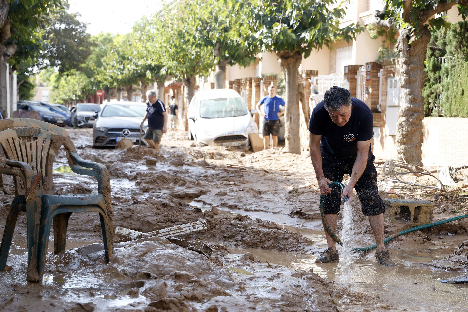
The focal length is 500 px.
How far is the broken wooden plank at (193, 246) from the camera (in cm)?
434.4
